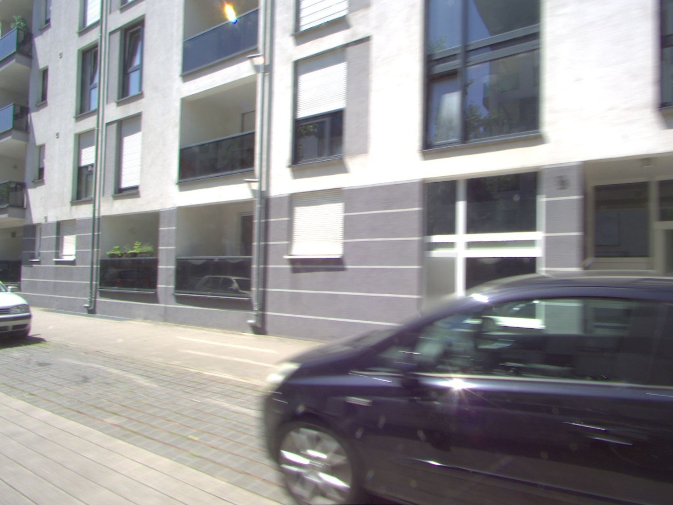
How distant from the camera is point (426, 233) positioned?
291 inches

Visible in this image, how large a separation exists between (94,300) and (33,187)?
20.8 feet

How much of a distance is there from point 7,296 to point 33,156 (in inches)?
546

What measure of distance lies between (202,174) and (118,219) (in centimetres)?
400

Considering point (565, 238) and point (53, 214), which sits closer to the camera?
point (565, 238)

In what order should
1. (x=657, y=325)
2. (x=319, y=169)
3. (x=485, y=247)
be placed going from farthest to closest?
(x=319, y=169), (x=485, y=247), (x=657, y=325)

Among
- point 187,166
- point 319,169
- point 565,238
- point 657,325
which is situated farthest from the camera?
point 187,166

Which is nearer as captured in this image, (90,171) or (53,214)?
(90,171)

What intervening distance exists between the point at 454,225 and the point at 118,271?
33.0 ft

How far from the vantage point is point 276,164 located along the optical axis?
371 inches

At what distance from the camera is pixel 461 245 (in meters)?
7.00

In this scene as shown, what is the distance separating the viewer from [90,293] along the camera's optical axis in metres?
13.8

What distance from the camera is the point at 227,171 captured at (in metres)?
10.3

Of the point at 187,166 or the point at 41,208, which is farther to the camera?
the point at 41,208

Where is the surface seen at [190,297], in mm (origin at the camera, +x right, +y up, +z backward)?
(-3752, -1115, -10916)

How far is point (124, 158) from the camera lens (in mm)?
13318

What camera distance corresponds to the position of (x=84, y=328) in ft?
33.0

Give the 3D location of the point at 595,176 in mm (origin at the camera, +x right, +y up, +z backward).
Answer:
(4895, 1390, -7541)

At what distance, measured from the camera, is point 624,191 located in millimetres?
8798

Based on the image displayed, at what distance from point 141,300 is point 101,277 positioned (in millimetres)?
2426

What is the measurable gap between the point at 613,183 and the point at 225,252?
9.94 m

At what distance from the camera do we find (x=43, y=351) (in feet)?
24.2

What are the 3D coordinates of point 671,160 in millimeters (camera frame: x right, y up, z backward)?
(5414, 1424, -6371)
